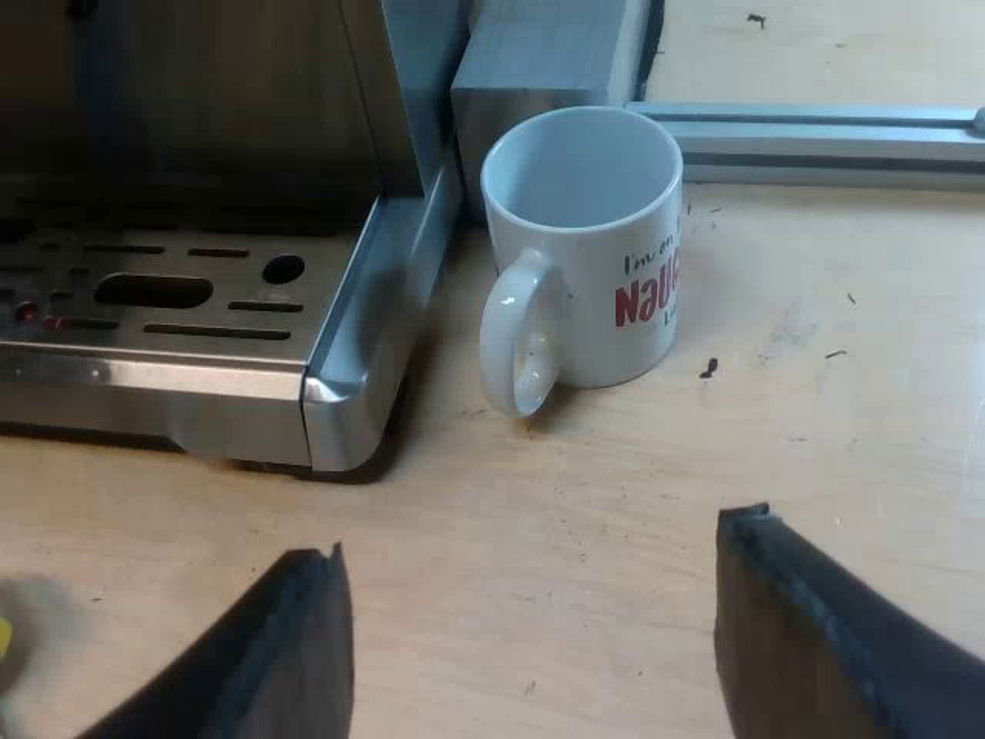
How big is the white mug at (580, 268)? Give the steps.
Actual size ≈ 12.1 cm
Edge pixels: (580, 387), (582, 107)
Size in pixels = √((582 − 580)² + (387 − 107)²) = 280 px
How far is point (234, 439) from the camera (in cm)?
39.4
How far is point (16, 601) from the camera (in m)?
0.390
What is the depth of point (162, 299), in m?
0.428
